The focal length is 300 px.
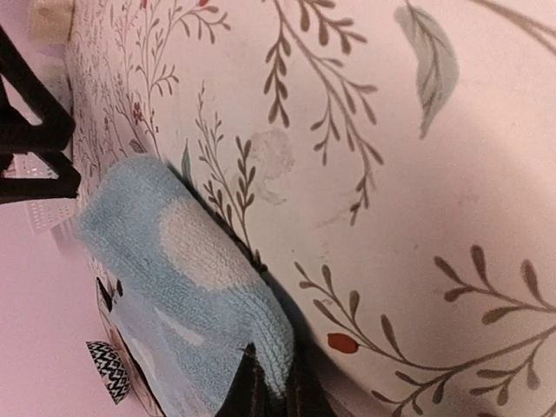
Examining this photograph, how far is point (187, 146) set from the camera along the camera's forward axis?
12.2cm

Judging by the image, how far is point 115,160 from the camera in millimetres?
215

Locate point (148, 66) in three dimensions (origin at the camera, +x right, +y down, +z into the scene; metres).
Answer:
(-0.069, -0.075, 0.140)

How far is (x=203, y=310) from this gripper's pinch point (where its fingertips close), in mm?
30

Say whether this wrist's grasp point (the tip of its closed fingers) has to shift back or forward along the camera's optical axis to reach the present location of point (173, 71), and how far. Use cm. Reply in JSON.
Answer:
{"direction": "forward", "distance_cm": 2.7}

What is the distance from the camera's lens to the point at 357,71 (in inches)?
2.42

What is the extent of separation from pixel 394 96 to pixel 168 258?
0.09 metres

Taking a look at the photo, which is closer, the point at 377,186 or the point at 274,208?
the point at 377,186

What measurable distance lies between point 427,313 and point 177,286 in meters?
0.08

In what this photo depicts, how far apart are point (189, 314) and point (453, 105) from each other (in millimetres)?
107

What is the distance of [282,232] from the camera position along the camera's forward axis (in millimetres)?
90

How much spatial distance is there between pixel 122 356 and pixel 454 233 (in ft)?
1.65

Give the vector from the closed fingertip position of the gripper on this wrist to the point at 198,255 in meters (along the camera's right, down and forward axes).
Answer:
(-0.027, -0.034, 0.004)

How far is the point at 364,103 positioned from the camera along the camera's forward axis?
6.2 centimetres

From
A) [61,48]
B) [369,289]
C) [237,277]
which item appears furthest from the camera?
[61,48]

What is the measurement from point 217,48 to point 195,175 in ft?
0.17

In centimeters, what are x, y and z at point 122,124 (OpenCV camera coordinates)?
(-11.0, -5.7, 18.7)

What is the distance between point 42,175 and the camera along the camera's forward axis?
38.8 centimetres

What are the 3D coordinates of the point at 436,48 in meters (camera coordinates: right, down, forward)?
(0.032, -0.031, 0.048)

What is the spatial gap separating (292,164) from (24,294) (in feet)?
2.19

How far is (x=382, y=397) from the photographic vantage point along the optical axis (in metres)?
0.07

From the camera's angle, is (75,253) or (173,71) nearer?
(173,71)

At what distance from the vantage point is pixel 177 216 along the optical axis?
0.10 meters

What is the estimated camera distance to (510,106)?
4.0cm

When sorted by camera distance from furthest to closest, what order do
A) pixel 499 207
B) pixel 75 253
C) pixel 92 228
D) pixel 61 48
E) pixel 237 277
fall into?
pixel 75 253 → pixel 61 48 → pixel 92 228 → pixel 237 277 → pixel 499 207

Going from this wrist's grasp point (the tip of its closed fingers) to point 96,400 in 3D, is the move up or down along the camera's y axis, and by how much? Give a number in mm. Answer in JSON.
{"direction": "down", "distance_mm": 308}

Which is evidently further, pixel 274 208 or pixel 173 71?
pixel 173 71
